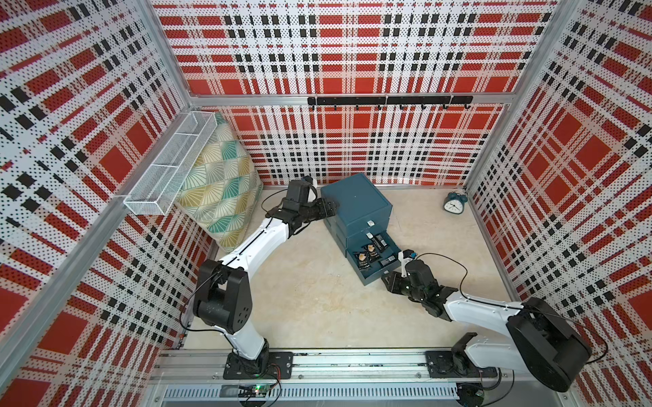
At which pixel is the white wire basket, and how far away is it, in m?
(159, 187), 0.708 m
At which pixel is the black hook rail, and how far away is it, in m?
(423, 100), 0.903 m
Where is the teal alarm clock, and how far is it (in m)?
(455, 202), 1.093 m
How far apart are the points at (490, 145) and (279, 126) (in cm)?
89.7
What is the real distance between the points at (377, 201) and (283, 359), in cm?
59.3
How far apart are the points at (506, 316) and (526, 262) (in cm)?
55.1
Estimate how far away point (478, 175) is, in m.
1.181
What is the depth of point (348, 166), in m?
1.223
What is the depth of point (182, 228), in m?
0.898
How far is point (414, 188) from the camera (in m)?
1.293
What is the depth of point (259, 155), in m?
1.155
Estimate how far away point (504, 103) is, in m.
0.945
